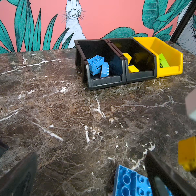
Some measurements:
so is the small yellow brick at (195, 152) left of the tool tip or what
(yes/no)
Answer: No.
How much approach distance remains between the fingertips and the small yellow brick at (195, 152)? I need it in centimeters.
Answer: About 4.4 cm.
